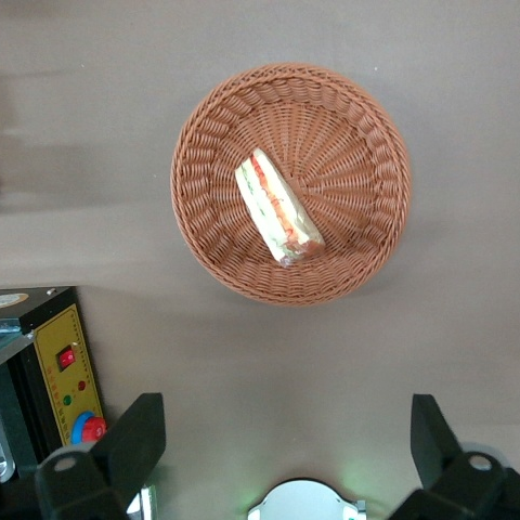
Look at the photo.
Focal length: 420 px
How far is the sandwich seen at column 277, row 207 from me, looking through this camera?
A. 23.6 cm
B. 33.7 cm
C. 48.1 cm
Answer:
C. 48.1 cm
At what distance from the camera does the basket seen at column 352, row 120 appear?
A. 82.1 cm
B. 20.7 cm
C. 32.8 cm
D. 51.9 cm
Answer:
D. 51.9 cm
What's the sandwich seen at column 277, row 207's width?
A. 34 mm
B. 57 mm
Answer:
B. 57 mm
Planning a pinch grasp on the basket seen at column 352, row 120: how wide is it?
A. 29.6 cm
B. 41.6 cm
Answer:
A. 29.6 cm
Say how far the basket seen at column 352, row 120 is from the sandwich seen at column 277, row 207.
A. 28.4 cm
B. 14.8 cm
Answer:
B. 14.8 cm
